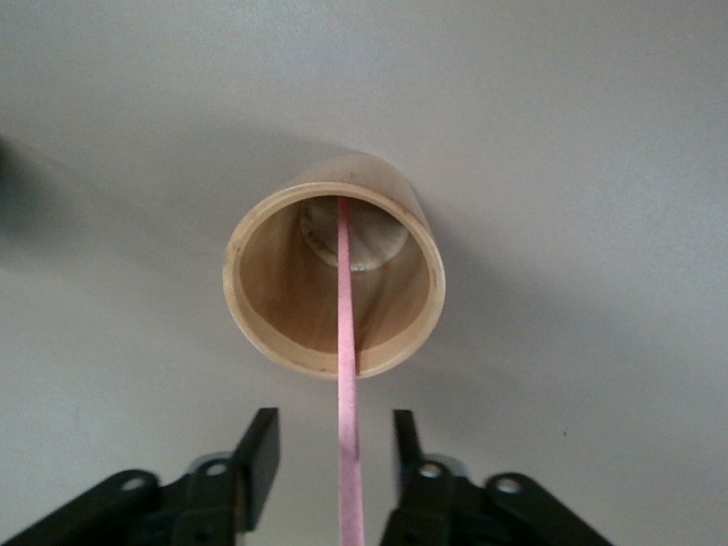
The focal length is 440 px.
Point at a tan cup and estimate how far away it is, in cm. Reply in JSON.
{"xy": [279, 272], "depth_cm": 22.3}
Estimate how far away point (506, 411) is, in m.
0.333
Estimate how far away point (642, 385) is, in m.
0.321
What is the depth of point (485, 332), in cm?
31.1
